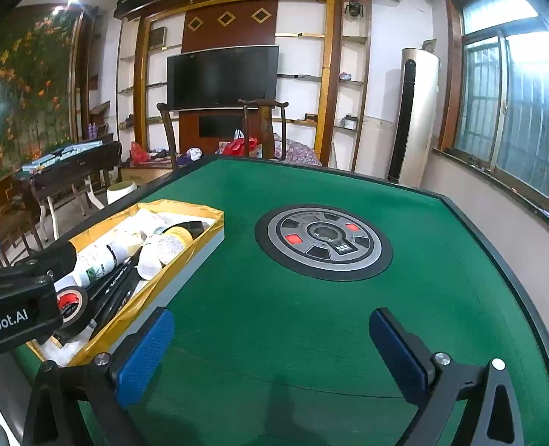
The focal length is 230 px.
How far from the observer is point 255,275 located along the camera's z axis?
282 millimetres

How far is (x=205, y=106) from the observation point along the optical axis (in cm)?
216.2

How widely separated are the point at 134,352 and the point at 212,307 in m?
0.172

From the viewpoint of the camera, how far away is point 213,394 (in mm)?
145

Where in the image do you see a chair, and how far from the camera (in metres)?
(264,129), 1.569 metres

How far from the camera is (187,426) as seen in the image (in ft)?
0.376

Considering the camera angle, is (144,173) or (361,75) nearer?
(361,75)

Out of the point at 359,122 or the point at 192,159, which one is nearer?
the point at 359,122

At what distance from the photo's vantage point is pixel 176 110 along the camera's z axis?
2.241 metres

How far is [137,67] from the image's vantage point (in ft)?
6.562

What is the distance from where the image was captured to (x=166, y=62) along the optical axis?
2025 millimetres

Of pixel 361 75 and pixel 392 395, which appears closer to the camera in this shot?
pixel 392 395

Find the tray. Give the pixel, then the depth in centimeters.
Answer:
(194,249), 26.0 centimeters

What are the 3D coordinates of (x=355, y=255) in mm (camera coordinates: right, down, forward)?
(123, 48, 333)

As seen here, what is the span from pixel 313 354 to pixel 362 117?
2.173m

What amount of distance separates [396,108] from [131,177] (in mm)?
2965

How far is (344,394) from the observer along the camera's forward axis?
0.151m

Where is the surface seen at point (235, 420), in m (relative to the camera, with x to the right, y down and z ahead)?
(-0.030, 0.149, 0.127)

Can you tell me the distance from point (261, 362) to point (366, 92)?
238.5 centimetres
